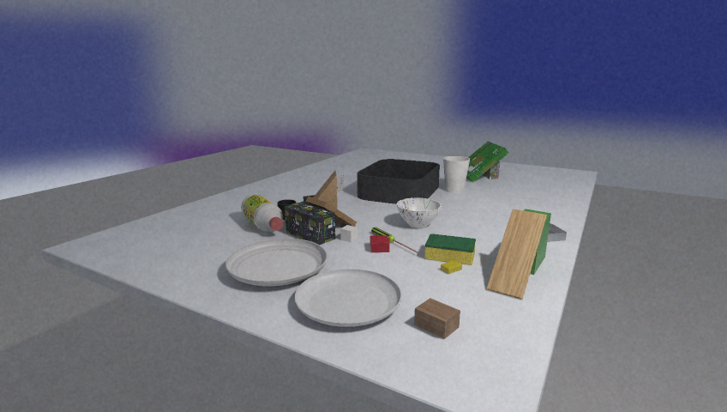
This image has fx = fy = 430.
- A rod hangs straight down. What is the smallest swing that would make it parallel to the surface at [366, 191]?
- 0°
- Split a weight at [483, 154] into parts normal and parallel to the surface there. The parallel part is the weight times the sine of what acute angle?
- 39°
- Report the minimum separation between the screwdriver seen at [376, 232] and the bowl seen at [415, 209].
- 7.1 cm
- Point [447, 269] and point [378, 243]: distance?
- 16.5 cm
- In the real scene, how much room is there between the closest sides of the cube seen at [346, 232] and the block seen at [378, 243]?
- 4.5 cm
